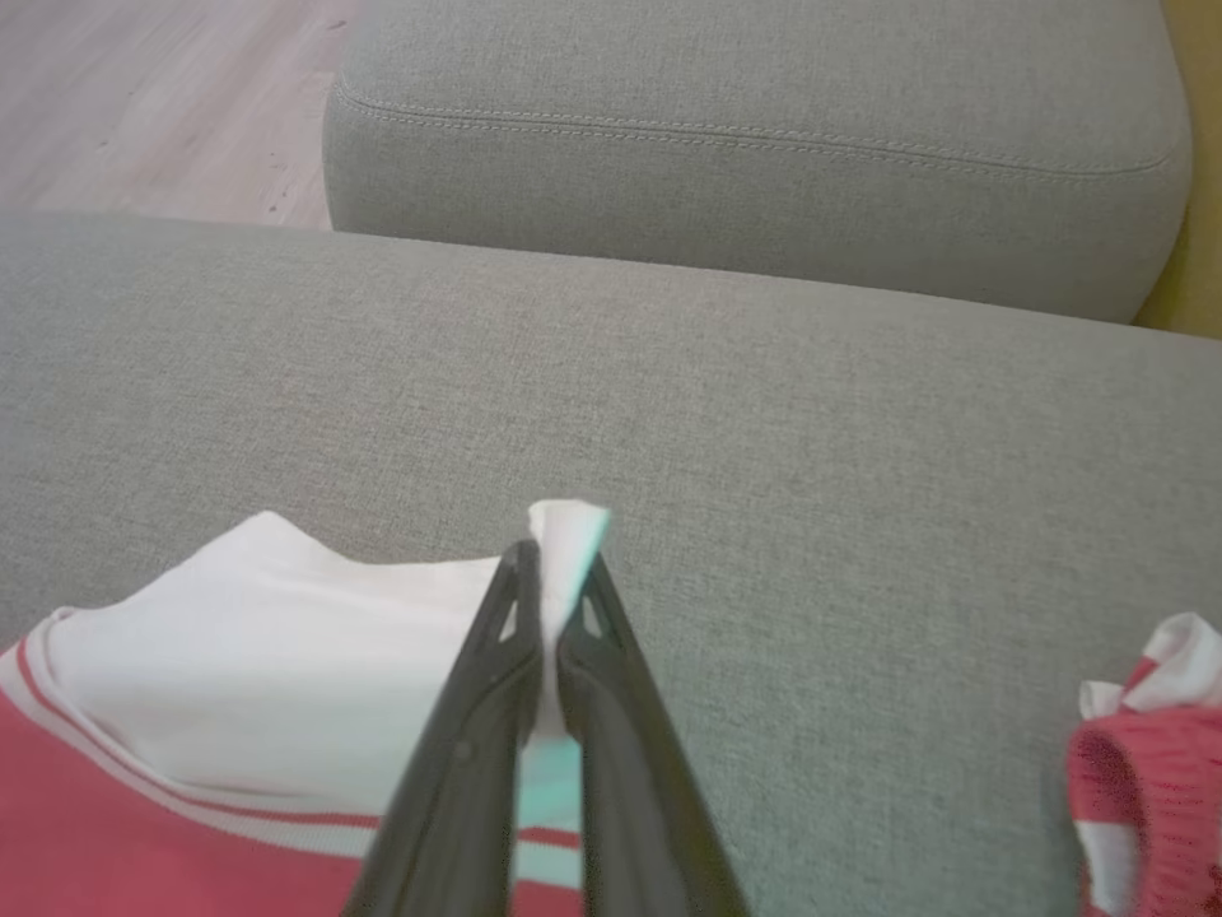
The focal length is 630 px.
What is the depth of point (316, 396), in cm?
23.7
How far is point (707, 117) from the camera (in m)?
0.365
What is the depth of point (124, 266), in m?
0.300
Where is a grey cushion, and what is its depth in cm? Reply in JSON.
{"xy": [901, 144], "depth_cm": 34.4}
